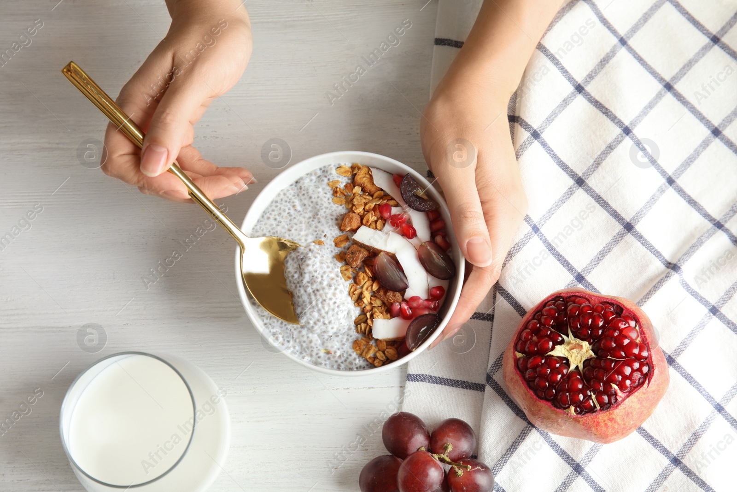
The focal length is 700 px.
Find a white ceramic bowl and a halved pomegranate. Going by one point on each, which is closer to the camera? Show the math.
White ceramic bowl: at (368, 162), depth: about 40.6 cm
Halved pomegranate: at (585, 365), depth: about 36.0 cm
Depths: 36.0 < 40.6
Closer to the camera: halved pomegranate
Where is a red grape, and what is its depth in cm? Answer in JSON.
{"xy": [405, 435], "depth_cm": 39.3}
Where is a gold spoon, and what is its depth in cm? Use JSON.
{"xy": [251, 249], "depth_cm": 39.1}
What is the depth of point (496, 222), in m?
0.40
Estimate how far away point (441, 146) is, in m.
0.40
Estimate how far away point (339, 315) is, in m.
0.38
